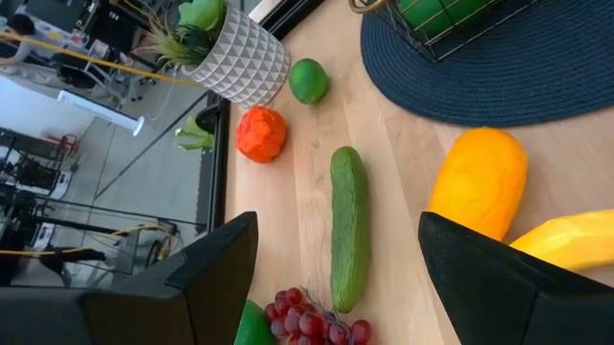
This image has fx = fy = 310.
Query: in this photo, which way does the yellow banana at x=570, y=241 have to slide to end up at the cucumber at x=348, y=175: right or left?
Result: Left.
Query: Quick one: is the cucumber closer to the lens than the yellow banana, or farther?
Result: Farther.
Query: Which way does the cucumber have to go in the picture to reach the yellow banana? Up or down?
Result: Down.
